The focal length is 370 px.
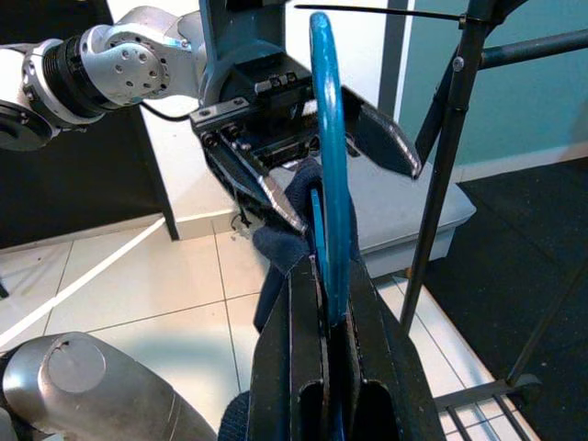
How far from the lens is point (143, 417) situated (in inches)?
13.54

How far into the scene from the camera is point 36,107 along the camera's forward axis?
278 millimetres

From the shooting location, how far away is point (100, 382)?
0.312m

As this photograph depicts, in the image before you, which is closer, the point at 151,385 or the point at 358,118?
the point at 358,118

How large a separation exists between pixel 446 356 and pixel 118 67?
977 mm

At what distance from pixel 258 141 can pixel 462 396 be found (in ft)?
2.806

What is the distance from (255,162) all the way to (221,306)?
3.304 ft

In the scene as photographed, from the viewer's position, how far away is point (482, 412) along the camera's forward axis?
0.833 meters

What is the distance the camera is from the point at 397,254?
89.3cm

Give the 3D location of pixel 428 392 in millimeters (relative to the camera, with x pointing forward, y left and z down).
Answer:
(66, -24, 32)

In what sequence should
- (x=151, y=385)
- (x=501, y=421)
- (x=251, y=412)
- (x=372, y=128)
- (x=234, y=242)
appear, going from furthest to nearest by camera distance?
(x=234, y=242) > (x=501, y=421) > (x=151, y=385) > (x=372, y=128) > (x=251, y=412)

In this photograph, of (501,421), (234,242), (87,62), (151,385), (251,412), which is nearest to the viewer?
(251,412)

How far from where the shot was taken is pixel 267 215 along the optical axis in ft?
0.504

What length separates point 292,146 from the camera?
20.4 centimetres

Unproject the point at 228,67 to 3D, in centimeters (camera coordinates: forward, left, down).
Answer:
(20.5, 3.5, -8.1)

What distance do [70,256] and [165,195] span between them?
40.6cm

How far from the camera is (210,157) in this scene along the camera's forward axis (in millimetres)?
181

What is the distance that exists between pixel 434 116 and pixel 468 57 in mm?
62

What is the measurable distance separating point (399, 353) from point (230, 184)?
0.123 meters

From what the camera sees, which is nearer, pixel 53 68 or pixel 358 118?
pixel 358 118

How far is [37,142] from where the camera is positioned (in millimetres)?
295

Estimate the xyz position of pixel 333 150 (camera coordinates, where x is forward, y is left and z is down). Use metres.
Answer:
(0.064, -0.007, -0.011)

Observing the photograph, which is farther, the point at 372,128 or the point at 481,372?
the point at 481,372
